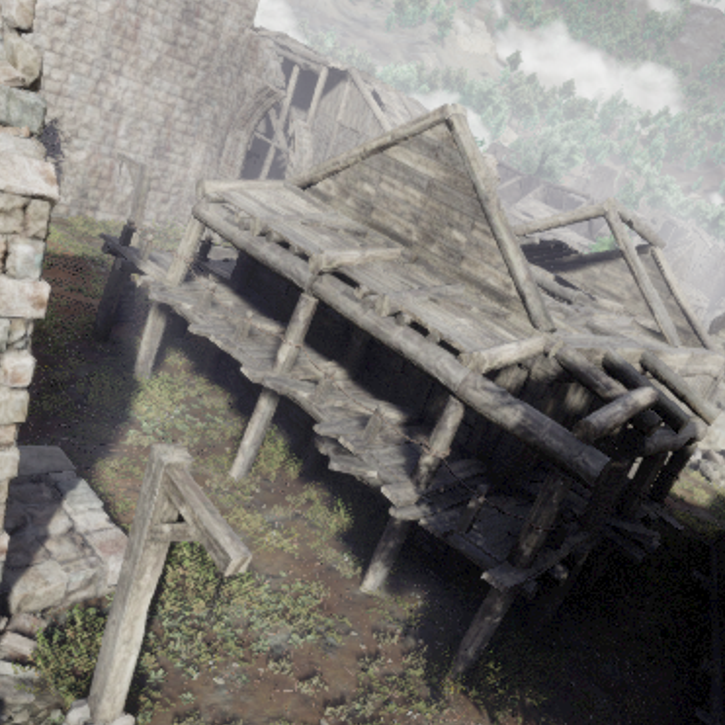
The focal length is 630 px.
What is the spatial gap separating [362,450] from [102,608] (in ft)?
16.9

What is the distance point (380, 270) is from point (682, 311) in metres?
15.3

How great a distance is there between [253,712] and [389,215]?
432 inches

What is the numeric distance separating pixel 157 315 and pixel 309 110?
92.1 feet

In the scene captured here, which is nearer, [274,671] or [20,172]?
[20,172]

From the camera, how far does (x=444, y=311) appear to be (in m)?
12.6

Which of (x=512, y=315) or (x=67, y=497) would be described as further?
(x=512, y=315)

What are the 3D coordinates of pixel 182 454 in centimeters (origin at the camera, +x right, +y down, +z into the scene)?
(-164, 89, 594)

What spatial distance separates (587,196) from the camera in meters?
53.6

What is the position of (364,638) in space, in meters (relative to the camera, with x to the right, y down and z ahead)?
(0.06, 5.07, 10.94)

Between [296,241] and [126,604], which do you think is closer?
[126,604]

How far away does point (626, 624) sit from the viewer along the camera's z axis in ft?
44.3

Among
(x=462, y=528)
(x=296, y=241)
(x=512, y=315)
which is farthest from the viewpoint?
(x=296, y=241)

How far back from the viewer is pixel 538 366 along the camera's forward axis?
1253 centimetres

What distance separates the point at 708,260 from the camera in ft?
224

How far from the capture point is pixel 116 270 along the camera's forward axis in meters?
18.2

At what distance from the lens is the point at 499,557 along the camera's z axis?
33.4ft

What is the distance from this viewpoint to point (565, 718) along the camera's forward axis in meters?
10.3

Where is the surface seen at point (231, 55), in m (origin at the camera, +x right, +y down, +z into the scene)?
(-5.72, -13.71, 31.38)

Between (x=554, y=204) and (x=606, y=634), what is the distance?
196 feet

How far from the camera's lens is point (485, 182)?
44.3ft

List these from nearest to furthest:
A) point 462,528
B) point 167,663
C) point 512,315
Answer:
point 167,663
point 462,528
point 512,315

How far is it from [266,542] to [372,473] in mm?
2774
